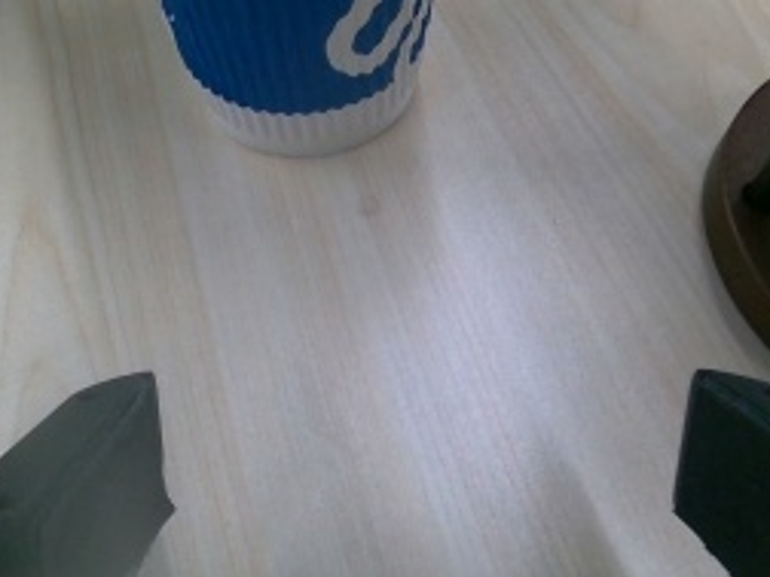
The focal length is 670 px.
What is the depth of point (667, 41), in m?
0.177
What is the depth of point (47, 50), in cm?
18.4
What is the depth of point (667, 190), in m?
0.156
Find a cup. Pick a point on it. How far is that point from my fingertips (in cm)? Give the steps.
Where the fingertips would meet: pixel (412, 404), depth ≈ 11.2 cm
Cup: pixel (300, 68), depth ≈ 13.9 cm
Forward = object depth - fingertip depth = 13.9 - 11.2 = 2.7 cm
Right of the fingertips ≈ -2.1 cm
Down from the fingertips ≈ -6.9 cm
Total distance = sqrt(forward^2 + right^2 + down^2) = sqrt(2.7^2 + (-2.1)^2 + (-6.9)^2) = 7.7 cm
